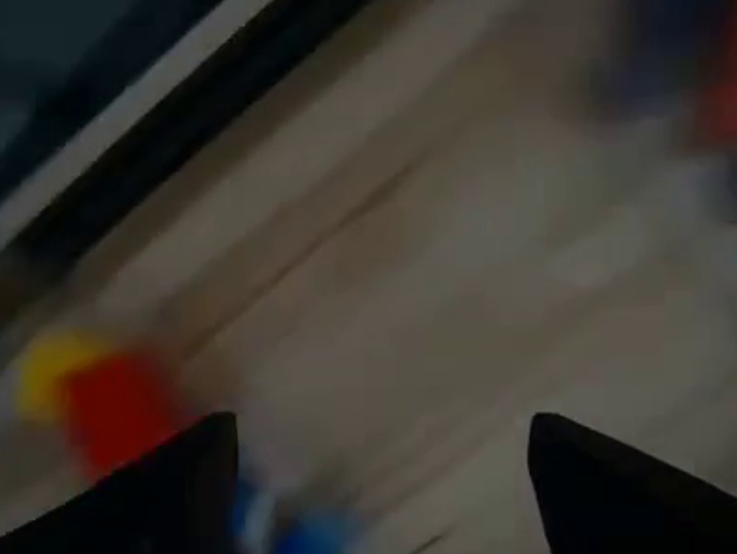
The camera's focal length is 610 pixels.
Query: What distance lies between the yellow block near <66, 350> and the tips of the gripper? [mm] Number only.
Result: 186
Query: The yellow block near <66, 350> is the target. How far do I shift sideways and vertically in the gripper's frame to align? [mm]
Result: left: 123; down: 34
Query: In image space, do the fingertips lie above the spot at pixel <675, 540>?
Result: yes
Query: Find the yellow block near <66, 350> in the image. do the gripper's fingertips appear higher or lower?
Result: lower
